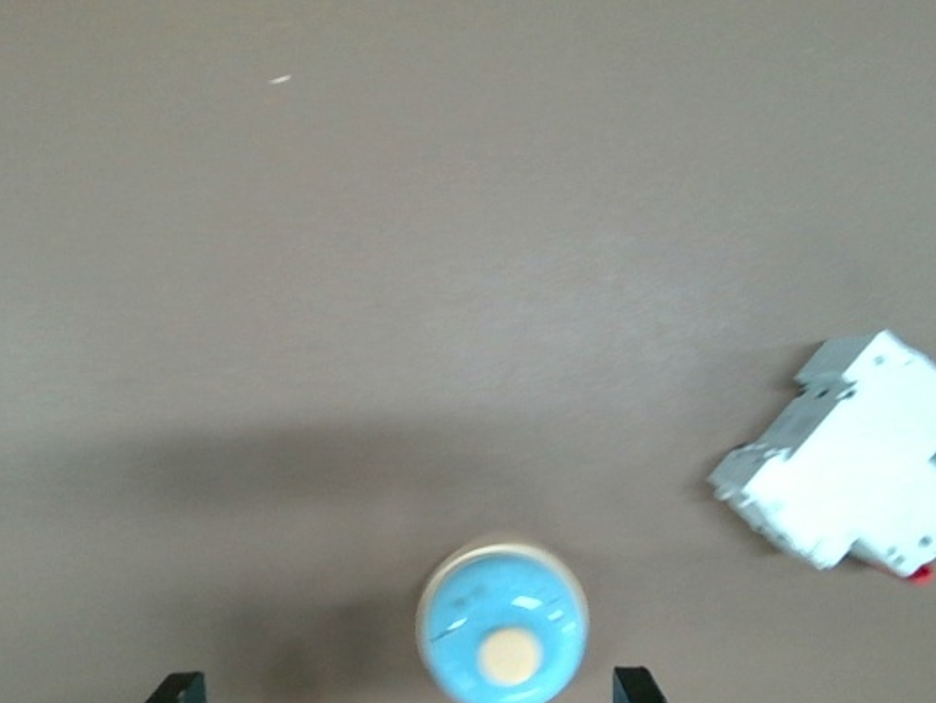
If I flick the white circuit breaker sideways toward whichever left-or-right border of the image is farthest, does it go right or left?
=> left
A list of the two items meant to run from left to right was accidentally written right to left. Which item heads that mistaken list, the blue bell or the white circuit breaker?
=> the white circuit breaker
Ranking the objects by how close they appear to the image's bottom edge, closest first, does the white circuit breaker rank above the blue bell?
=> no
